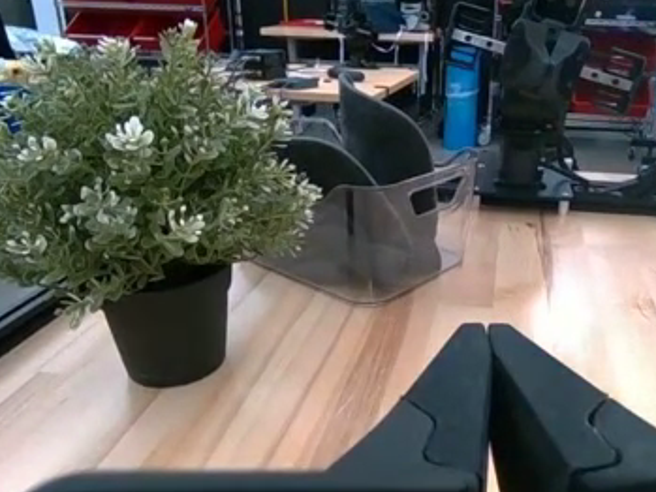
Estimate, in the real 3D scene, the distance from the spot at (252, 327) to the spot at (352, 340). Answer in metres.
Somewhere around 0.082 metres.
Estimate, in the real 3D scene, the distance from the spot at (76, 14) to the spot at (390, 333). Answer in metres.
Somewhere around 5.877 metres.
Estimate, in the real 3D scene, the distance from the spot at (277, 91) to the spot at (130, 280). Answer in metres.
Somewhere around 1.746 metres.
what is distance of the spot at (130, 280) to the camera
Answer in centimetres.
Close to 36.4 centimetres.
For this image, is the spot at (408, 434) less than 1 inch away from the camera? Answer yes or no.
No.
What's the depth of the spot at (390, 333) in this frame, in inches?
It's roughly 18.7 inches from the lens.
